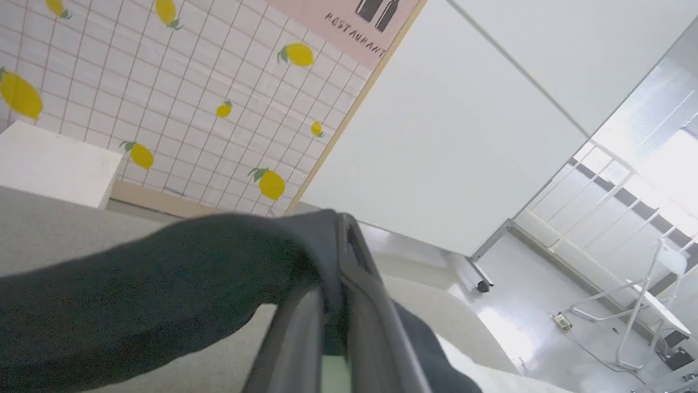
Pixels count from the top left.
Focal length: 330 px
viewer distance to the spot at pixel (355, 117) - 1.10m.
viewer distance to the spot at pixel (214, 142) - 0.82m.
viewer distance to the spot at pixel (396, 273) - 1.41m.
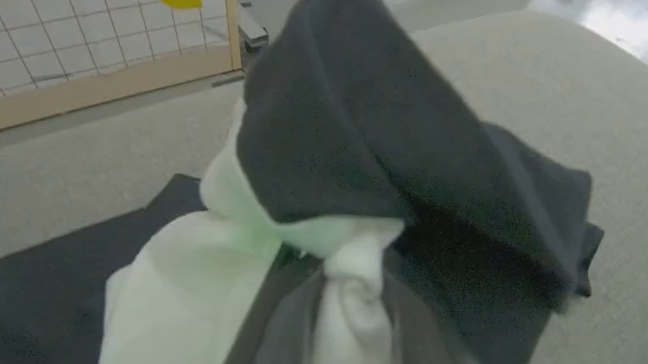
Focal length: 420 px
viewer distance to the spot at pixel (631, 231) - 0.28m.
viewer distance to the spot at pixel (168, 177) - 0.27m.
viewer distance to the spot at pixel (60, 240) - 0.23m.
